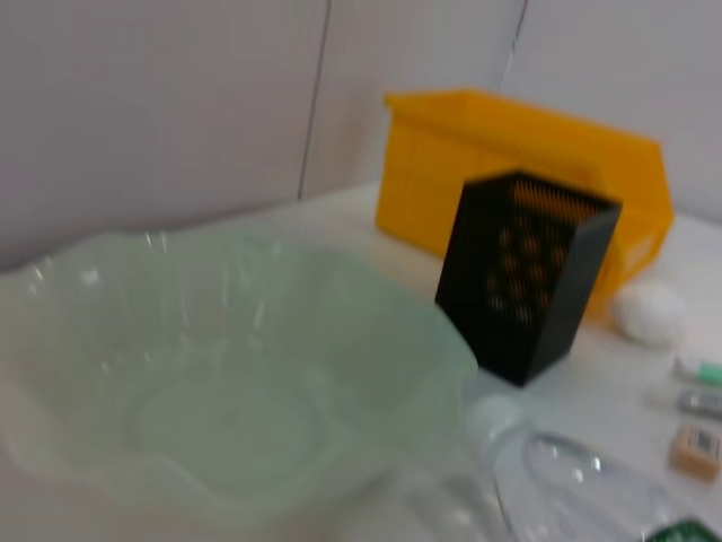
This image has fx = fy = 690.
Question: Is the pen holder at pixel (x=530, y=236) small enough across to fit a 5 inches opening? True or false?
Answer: true

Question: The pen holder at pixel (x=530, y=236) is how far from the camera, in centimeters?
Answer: That's 38.0 centimeters.

